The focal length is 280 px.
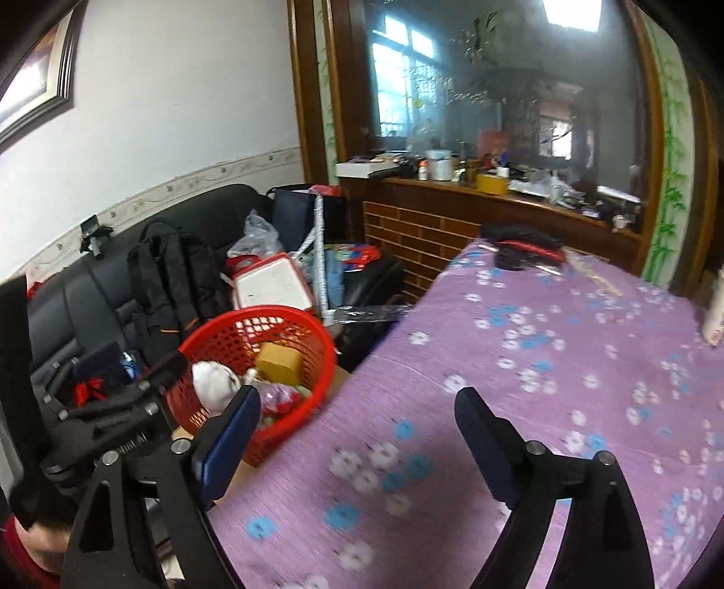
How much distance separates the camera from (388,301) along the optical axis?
1.117m

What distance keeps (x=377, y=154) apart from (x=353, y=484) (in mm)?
1233

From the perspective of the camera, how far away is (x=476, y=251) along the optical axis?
542 mm

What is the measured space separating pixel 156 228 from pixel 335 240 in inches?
30.51

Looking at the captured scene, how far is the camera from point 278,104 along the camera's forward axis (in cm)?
121.3

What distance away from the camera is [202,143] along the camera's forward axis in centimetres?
101.1

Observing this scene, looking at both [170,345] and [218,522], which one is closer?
[218,522]

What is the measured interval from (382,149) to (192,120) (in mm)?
945

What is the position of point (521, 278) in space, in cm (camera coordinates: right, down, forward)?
(31.4, -6.6, 46.2)

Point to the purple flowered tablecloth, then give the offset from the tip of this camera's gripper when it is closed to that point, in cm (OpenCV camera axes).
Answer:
(520, 362), offset (20.4, 2.6, 17.4)

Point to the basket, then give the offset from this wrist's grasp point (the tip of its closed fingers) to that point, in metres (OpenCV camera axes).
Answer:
[298, 324], offset (-0.080, -0.021, 0.236)

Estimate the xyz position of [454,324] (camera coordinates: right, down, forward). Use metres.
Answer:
(0.135, 0.017, 0.370)

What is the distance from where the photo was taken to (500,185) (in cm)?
71.2

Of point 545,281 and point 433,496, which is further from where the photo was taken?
point 545,281

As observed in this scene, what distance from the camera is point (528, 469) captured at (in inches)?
2.47

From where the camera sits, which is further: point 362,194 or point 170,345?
point 362,194

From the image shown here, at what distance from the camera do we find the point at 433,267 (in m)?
1.031

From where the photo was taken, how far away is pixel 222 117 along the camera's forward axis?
40.19 inches
